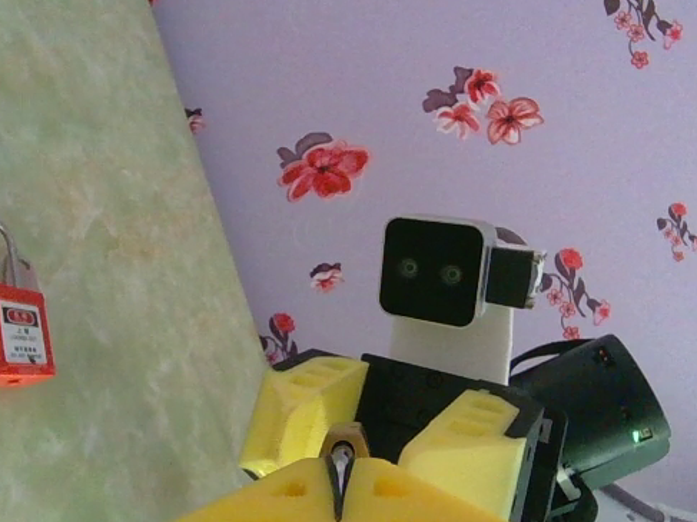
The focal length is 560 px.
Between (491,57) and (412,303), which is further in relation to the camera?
(491,57)

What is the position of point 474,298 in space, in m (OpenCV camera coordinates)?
(0.049, 0.015, 0.219)

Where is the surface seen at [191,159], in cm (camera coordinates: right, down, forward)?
(-18.2, -11.7, 64.9)

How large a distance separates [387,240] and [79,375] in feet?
0.701

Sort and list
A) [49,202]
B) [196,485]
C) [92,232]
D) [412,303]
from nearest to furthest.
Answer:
[412,303] → [49,202] → [92,232] → [196,485]

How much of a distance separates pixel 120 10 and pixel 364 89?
0.292 meters

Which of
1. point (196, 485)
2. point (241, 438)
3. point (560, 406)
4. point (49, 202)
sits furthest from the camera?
point (241, 438)

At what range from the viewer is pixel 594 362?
281 millimetres

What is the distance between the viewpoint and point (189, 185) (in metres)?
0.617

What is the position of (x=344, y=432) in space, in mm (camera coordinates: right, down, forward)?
(-1, 35, 115)

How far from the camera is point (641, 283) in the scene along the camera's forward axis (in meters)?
0.702

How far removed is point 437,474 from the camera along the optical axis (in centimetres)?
15.1

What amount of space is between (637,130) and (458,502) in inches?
28.71

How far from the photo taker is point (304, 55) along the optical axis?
28.38 inches

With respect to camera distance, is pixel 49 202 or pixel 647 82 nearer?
pixel 49 202

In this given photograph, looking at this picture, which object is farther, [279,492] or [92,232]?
[92,232]

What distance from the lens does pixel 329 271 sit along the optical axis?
0.732m

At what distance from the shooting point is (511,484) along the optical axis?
0.156 meters

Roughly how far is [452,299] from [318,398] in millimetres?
76

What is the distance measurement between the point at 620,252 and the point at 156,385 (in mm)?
571

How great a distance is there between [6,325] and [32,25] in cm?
25.7

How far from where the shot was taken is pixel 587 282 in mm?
708

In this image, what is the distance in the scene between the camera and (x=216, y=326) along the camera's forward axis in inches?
22.20
